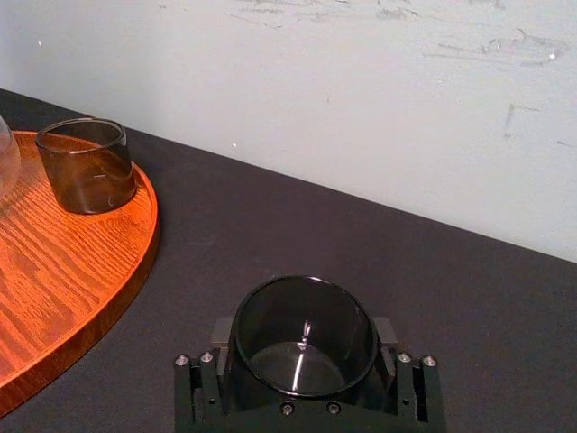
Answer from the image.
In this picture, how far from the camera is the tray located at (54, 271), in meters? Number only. 0.247
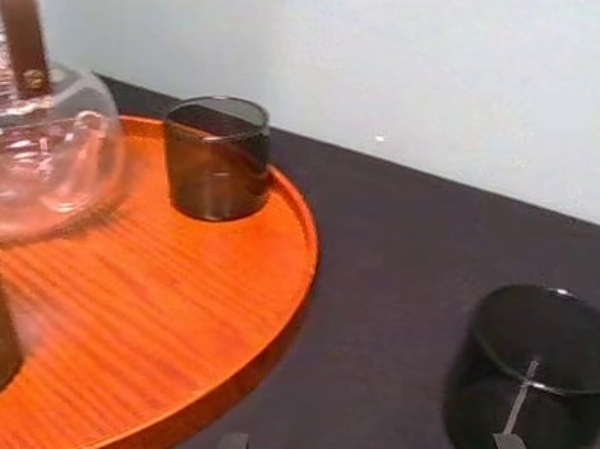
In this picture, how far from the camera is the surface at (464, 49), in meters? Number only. 0.433
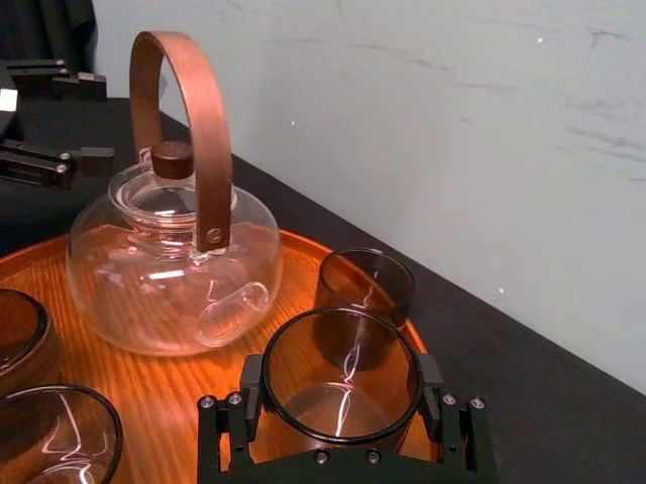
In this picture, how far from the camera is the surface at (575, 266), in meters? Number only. 0.313
